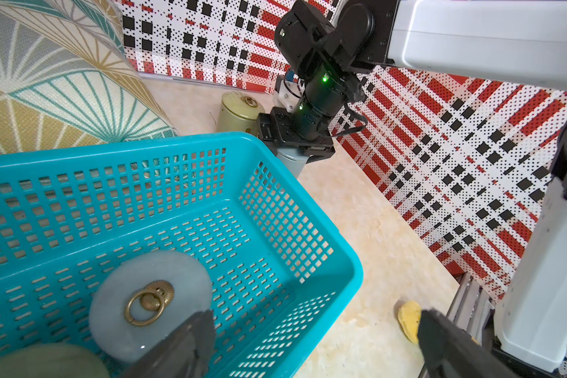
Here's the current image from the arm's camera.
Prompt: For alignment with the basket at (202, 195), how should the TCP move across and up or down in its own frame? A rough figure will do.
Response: left 17 cm, then down 6 cm

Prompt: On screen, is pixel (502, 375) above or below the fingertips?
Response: below

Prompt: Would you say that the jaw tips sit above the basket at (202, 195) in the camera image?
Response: no

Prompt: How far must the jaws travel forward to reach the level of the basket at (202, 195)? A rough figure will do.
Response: ~23 cm

